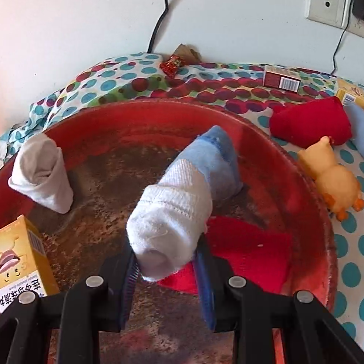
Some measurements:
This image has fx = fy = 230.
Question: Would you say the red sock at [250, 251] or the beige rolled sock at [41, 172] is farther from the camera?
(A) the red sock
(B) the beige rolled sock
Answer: (B)

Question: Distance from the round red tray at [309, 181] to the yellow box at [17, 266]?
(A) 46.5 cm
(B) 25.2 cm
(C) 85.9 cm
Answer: (B)

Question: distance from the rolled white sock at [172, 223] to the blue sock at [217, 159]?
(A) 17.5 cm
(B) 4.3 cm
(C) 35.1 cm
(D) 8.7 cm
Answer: (D)

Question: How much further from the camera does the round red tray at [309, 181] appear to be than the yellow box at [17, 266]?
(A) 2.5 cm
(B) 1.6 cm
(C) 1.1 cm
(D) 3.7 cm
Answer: (D)

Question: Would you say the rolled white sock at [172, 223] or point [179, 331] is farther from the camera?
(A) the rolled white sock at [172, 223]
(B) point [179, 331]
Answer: (B)

